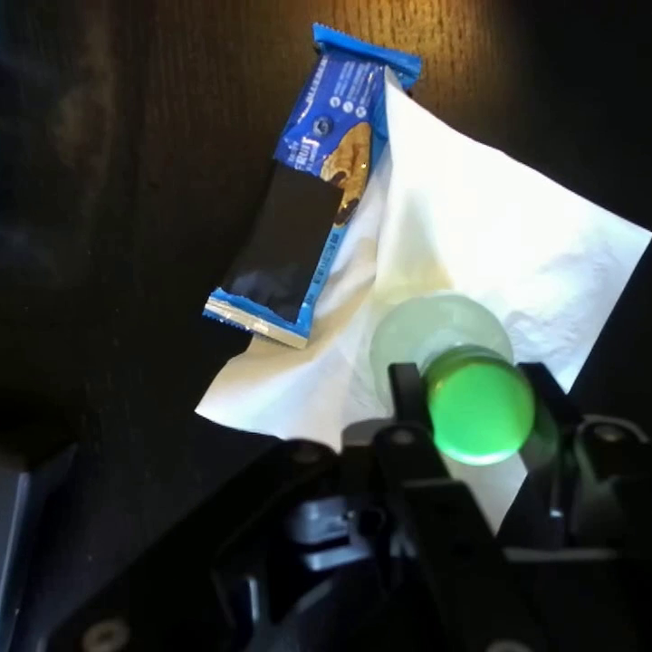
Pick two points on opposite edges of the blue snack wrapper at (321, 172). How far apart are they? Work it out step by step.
True size ≈ 13.5 cm
Edge pixels: (258, 335), (371, 44)
Size in the image = √((371 - 258)² + (335 - 44)²) = 312 px
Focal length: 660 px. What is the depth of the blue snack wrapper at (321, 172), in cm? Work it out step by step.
Distance from the camera = focal length · true size / size in the image = 660 · 13.5 / 312 = 28.6 cm
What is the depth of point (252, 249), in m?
0.31
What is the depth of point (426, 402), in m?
0.15
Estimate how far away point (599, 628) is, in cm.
8.3
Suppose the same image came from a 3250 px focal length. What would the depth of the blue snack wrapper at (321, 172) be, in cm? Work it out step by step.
Distance from the camera = focal length · true size / size in the image = 3250 · 13.5 / 312 = 140.6 cm
